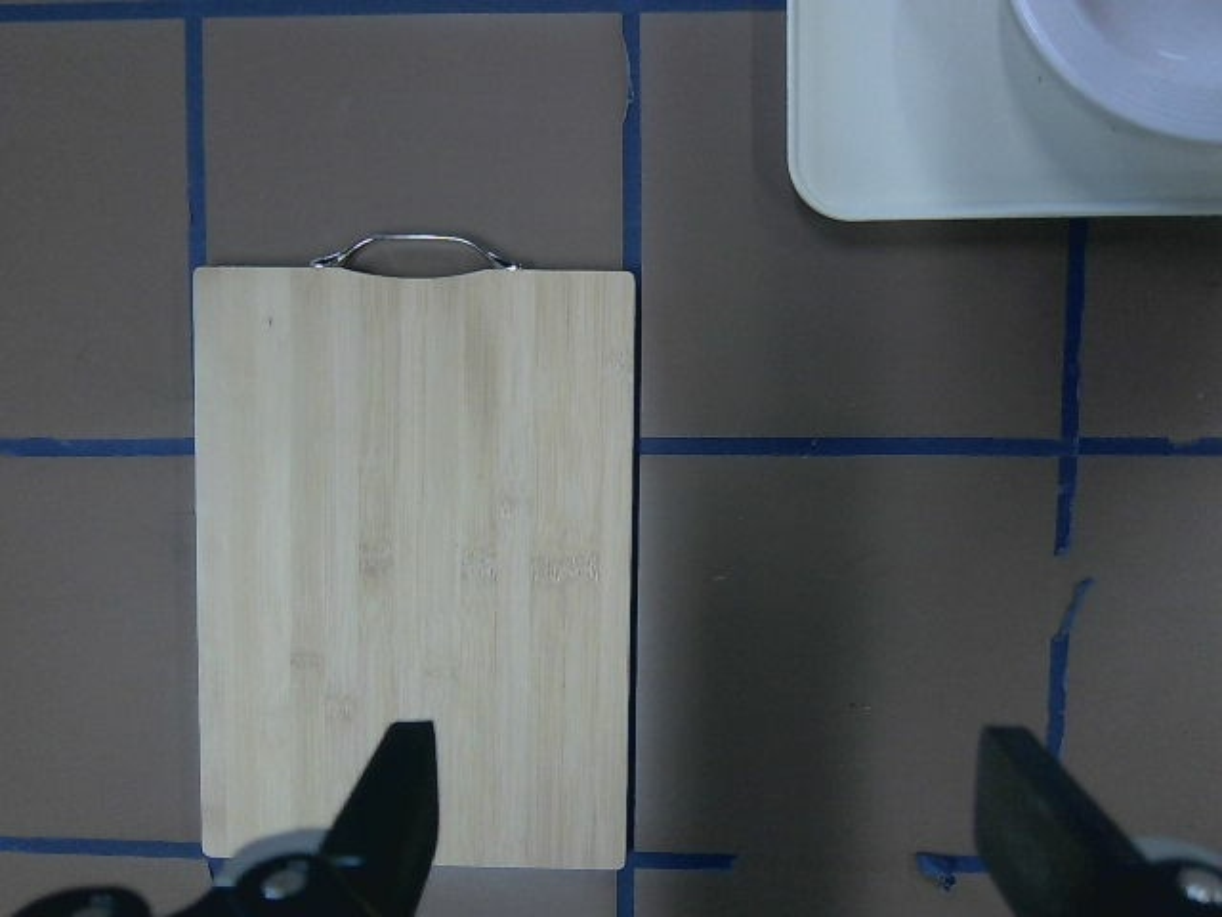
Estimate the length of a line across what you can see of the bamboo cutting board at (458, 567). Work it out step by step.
Physical span ≈ 24.2 cm
Edge pixels: (197, 567), (629, 567)
Span in the image = 629 − 197 = 432 px
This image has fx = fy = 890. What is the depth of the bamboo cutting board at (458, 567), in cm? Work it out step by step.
Distance from the camera = focal length × physical span / span in the image = 890 × 24.2 / 432 = 49.9 cm
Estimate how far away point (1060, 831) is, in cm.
11.8
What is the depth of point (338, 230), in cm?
49.0
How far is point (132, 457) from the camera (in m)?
0.50
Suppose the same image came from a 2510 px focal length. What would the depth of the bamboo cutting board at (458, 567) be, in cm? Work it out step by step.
Distance from the camera = focal length × physical span / span in the image = 2510 × 24.2 / 432 = 140.6 cm
